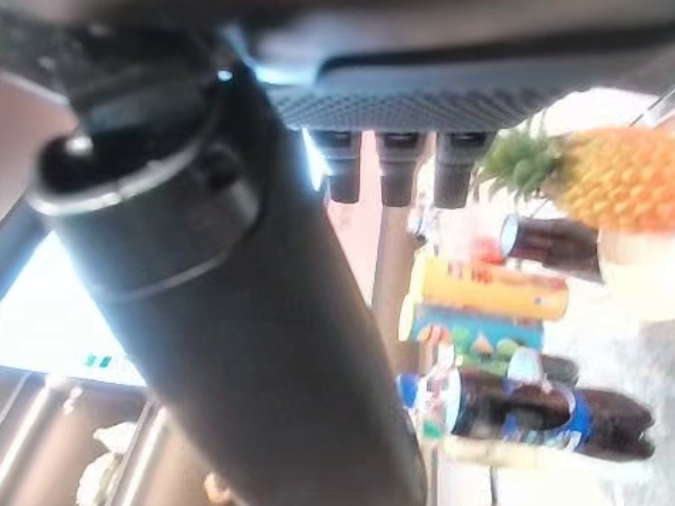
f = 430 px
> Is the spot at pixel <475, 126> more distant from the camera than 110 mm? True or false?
false
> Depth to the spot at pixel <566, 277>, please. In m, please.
0.547 m
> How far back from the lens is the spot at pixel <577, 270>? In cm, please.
48.9 cm
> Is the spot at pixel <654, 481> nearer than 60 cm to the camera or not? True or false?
true
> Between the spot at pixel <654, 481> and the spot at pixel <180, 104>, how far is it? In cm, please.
49.4 cm
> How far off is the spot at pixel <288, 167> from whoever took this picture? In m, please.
0.068 m
